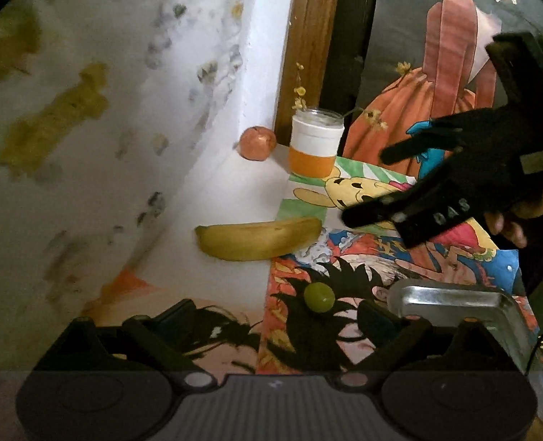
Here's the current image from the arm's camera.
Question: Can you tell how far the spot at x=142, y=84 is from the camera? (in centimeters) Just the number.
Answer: 15.5

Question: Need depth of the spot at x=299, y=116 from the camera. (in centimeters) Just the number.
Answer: 40.2

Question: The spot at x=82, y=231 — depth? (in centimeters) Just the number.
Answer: 12.2

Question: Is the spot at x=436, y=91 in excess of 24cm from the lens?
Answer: Yes.

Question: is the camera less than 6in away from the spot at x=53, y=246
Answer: Yes.

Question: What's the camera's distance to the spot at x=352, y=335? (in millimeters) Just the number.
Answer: 202

